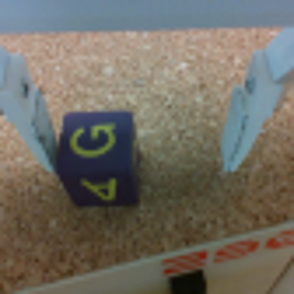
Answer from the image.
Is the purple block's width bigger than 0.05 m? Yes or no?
No
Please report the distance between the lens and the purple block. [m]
0.164
